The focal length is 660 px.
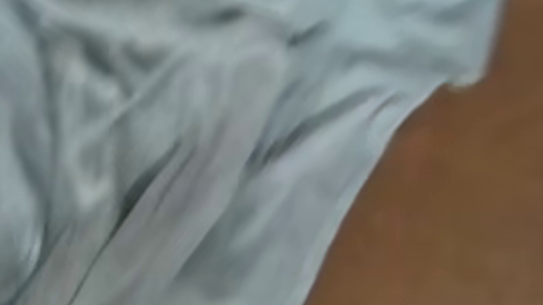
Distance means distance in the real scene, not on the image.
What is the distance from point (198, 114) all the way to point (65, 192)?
98mm

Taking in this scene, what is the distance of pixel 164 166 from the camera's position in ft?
1.243

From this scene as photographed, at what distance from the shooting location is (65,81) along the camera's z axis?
15.75 inches

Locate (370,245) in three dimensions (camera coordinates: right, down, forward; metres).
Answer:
(0.052, 0.050, 0.351)

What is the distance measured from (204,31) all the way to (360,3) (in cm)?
8.8

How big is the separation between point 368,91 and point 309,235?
0.273 ft

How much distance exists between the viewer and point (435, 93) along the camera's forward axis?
349 millimetres

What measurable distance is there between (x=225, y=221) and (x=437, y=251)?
0.116m

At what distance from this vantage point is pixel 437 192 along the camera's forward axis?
345 millimetres

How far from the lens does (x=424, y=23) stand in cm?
35.2

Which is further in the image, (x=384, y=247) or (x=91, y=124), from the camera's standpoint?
(x=91, y=124)

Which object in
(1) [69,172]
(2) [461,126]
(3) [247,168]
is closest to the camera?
(2) [461,126]

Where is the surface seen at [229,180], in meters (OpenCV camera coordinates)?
(-0.024, 0.016, 0.369)

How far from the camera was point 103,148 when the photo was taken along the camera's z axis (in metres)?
0.391

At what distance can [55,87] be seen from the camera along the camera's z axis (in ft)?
1.319

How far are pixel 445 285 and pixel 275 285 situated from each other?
0.090 meters

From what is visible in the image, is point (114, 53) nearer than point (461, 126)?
No

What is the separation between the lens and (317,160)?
0.360 m

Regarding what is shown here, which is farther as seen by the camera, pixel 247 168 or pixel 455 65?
pixel 247 168

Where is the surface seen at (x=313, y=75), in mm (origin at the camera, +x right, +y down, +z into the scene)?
(23, -42, 364)

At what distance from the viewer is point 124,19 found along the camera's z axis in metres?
0.385

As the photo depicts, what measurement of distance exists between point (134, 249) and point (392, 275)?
0.145 metres

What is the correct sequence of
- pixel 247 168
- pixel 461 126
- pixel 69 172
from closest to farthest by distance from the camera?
pixel 461 126, pixel 247 168, pixel 69 172
